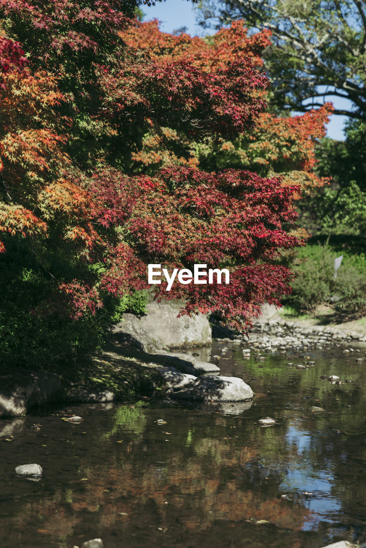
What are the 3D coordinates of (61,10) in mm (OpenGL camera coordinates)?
(-1768, 3846, -8016)

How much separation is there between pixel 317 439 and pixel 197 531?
12.1 ft

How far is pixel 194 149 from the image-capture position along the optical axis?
826 inches

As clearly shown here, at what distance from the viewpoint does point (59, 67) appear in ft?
29.4

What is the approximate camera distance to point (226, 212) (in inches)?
364

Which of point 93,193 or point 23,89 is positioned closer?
point 23,89

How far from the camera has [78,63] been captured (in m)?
9.32

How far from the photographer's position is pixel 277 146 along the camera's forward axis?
2142 cm

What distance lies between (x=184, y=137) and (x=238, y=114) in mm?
10696

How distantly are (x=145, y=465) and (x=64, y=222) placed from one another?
131 inches

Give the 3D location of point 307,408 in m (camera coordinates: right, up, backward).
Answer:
(2.34, -2.54, -10.36)

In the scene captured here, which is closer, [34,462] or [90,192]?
[34,462]

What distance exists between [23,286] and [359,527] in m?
7.24

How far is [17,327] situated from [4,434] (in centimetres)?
234

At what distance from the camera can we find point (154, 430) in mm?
8586

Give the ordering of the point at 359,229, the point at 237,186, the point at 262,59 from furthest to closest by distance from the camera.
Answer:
1. the point at 359,229
2. the point at 262,59
3. the point at 237,186

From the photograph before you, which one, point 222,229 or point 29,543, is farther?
point 222,229

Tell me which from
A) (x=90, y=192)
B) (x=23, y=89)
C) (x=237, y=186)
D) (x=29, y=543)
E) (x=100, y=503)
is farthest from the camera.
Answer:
(x=237, y=186)

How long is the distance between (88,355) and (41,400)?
2.73 m

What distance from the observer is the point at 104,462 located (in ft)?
22.8

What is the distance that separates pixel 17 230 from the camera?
8.09 metres

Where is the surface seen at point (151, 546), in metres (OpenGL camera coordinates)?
(-0.28, -2.39, -4.80)

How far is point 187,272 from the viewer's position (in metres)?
8.98
